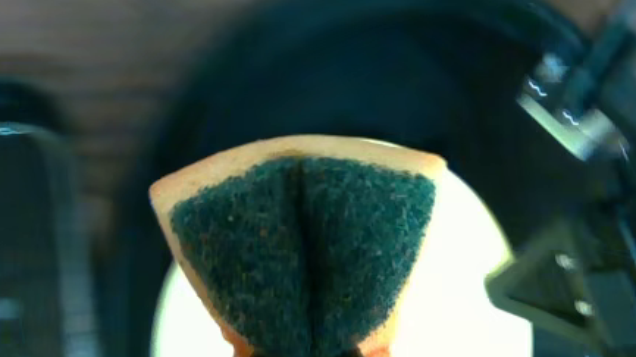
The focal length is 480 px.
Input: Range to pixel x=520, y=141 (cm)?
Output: Its depth is about 28.7 cm.
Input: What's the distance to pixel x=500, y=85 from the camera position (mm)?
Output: Roughly 287 mm from the viewpoint.
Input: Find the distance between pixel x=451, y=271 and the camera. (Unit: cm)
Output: Roughly 24.9 cm.
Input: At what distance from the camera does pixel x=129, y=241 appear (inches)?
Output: The camera is 7.9 in from pixel x=129, y=241.
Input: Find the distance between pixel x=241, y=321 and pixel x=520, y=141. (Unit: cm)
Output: My estimate is 24.9 cm.
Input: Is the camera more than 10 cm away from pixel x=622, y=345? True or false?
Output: True
